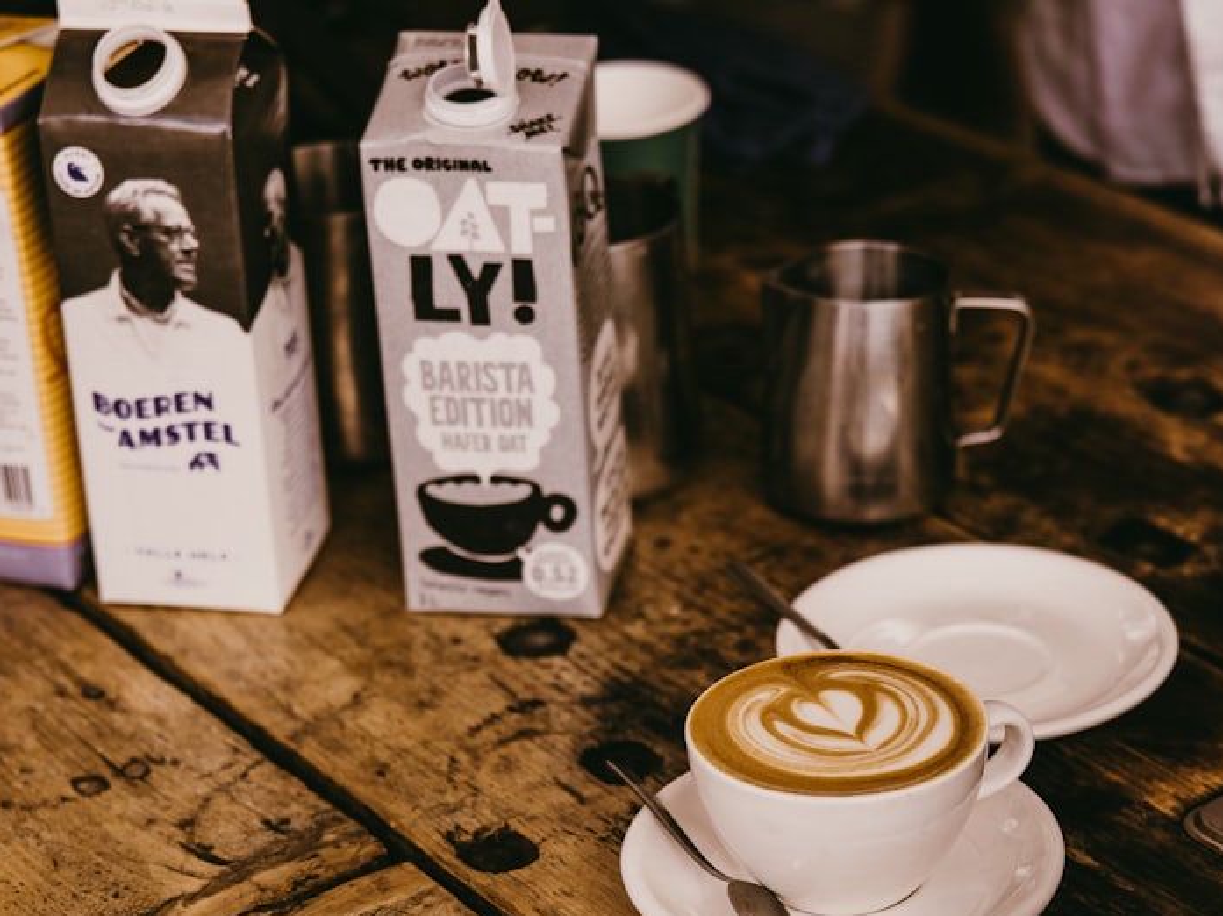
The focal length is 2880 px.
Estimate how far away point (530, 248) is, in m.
1.077
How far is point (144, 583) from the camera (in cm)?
116.2
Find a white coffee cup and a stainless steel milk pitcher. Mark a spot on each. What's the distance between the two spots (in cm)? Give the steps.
White coffee cup: at (848, 771), depth ≈ 91.8 cm
Stainless steel milk pitcher: at (871, 381), depth ≈ 117.3 cm
Difference across the image ≈ 14.5 cm
Depth difference = 117.3 - 91.8 = 25.5 cm
Total distance = √(difference across the image² + depth difference²) = √(14.5² + 25.5²) = 29.3 cm
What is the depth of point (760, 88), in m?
1.612
